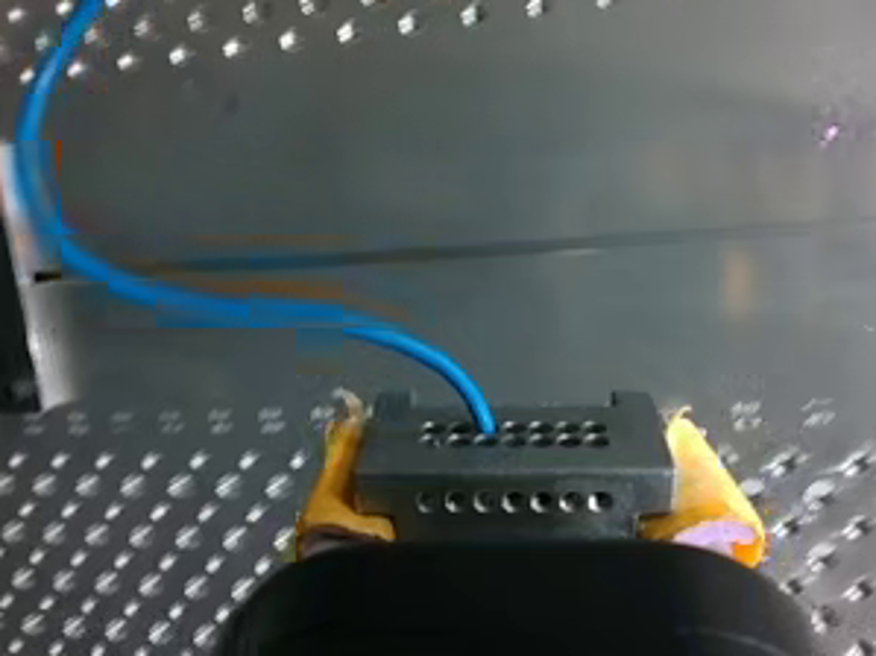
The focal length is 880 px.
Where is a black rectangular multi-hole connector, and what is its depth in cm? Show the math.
Position in the image: (566, 475)
Edge pixels: (358, 467), (672, 467)
Apparent size = 672 - 358 = 314 px
True size ≈ 4.0 cm
Depth = focal length · true size / apparent size = 880 · 4.0 / 314 = 11.2 cm
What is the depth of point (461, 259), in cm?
27.7
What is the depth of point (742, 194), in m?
0.251
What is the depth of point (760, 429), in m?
0.263
